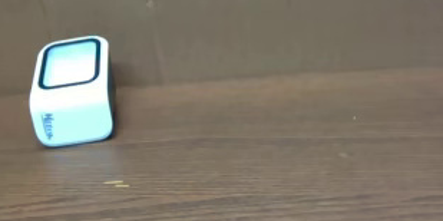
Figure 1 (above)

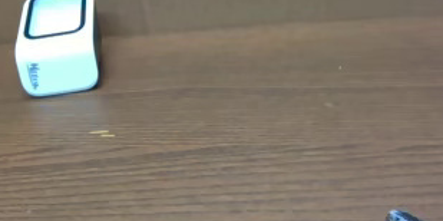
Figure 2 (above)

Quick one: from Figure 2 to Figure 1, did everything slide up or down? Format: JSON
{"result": "down"}
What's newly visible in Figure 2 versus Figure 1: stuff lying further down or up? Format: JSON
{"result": "down"}
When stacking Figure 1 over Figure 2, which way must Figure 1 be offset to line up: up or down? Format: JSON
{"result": "up"}
